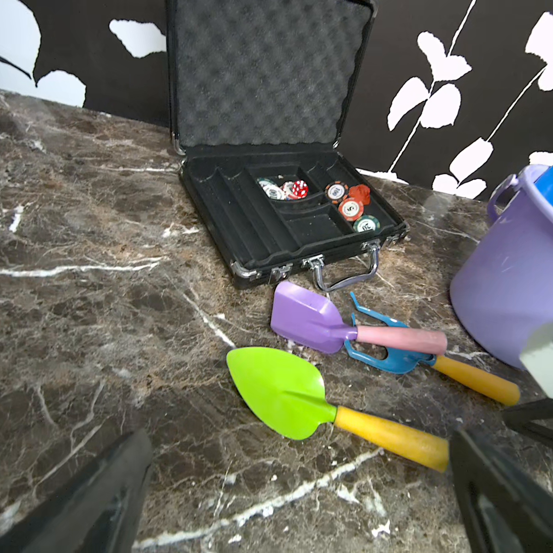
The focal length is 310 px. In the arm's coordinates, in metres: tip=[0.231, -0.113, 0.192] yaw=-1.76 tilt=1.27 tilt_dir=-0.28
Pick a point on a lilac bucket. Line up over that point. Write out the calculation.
Lilac bucket: pixel (538, 271)
Going straight down, the gripper lands at: (222, 529)
Offset right in the image: about 0.277 m
Offset up in the image: about 0.195 m
Image right, in the arm's axes = (cos(yaw), sin(yaw)) = (cos(-1.76), sin(-1.76)) = (-0.188, -0.982)
Image up, in the arm's axes = (-sin(yaw), cos(yaw)) = (0.982, -0.188)
Move = offset right * image right + offset up * image up = 0.277 * (-0.188, -0.982) + 0.195 * (0.982, -0.188) = (0.139, -0.309) m
Target = tip + move = (0.231, -0.113) + (0.139, -0.309) = (0.370, -0.422) m
Distance to move = sqrt(0.139^2 + (-0.309)^2) = 0.339 m
Lined up before moving (within 0.02 m)? 0.339 >= 0.02, so no
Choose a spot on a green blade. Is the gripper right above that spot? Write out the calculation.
Green blade: pixel (279, 383)
Going straight down, the gripper lands at: (222, 529)
Offset right in the image: about 0.035 m
Offset up in the image: about 0.100 m
Image right, in the arm's axes = (cos(yaw), sin(yaw)) = (cos(-1.76), sin(-1.76)) = (-0.188, -0.982)
Image up, in the arm's axes = (-sin(yaw), cos(yaw)) = (0.982, -0.188)
Move = offset right * image right + offset up * image up = 0.035 * (-0.188, -0.982) + 0.100 * (0.982, -0.188) = (0.092, -0.053) m
Target = tip + move = (0.231, -0.113) + (0.092, -0.053) = (0.323, -0.166) m
Distance to move = sqrt(0.092^2 + (-0.053)^2) = 0.106 m
Lined up (within 0.02 m)? 0.106 >= 0.02, so no
